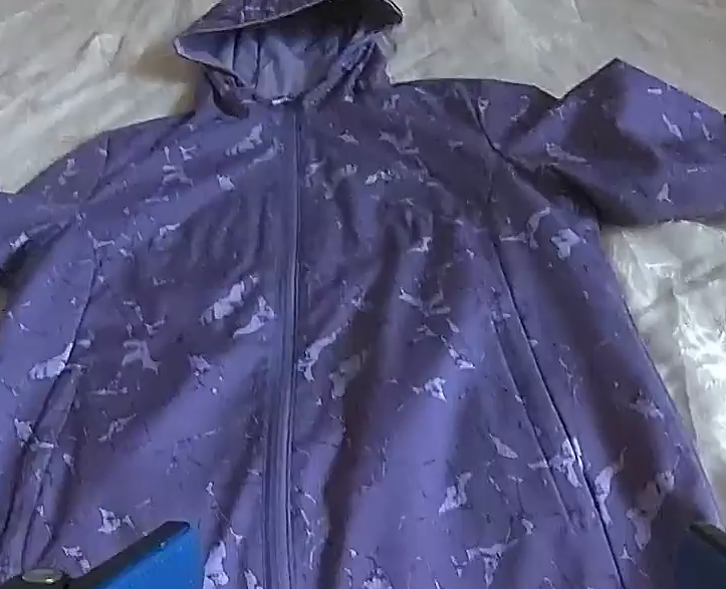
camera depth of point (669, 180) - 51.4 cm
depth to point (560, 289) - 48.6 cm
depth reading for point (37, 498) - 39.9 cm
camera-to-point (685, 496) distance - 35.5 cm
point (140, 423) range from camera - 44.0 cm
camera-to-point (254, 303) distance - 51.5 cm
